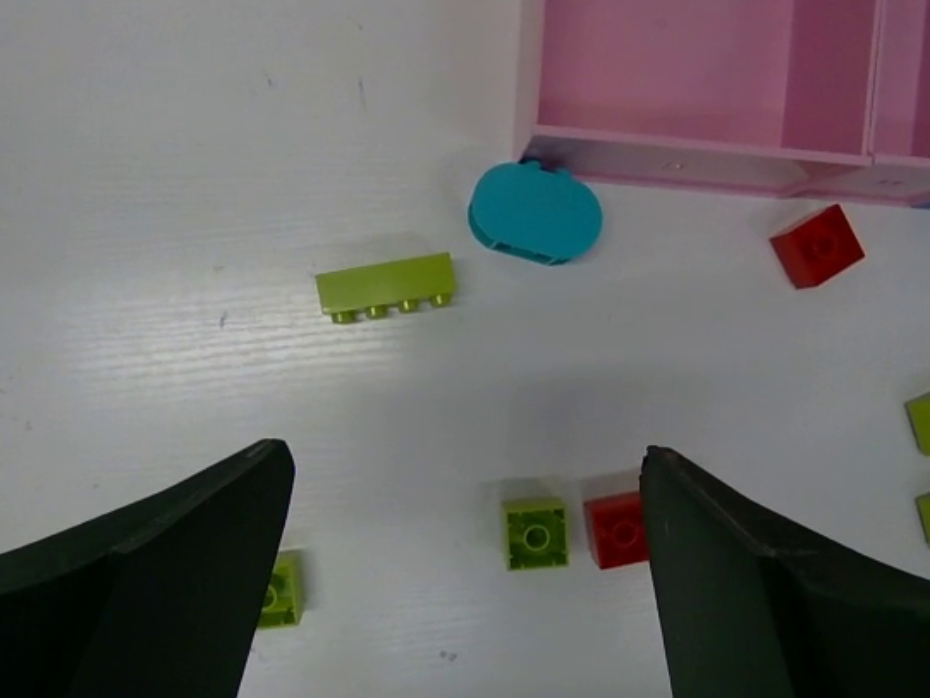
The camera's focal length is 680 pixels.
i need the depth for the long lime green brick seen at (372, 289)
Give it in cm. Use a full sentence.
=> The camera sees the long lime green brick seen at (372, 289) at a depth of 31.5 centimetres.
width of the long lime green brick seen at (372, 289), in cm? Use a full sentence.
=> The span of the long lime green brick seen at (372, 289) from edge to edge is 2.1 centimetres.
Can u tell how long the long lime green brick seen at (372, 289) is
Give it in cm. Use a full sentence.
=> Measured along its longest side, the long lime green brick seen at (372, 289) is about 6.3 centimetres.
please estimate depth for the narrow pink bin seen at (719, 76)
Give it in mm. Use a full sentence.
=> The estimated depth of the narrow pink bin seen at (719, 76) from the camera is 353 millimetres.
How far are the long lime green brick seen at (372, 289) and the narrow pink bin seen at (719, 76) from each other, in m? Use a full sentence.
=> The direct distance between the long lime green brick seen at (372, 289) and the narrow pink bin seen at (719, 76) works out to 0.215 metres.
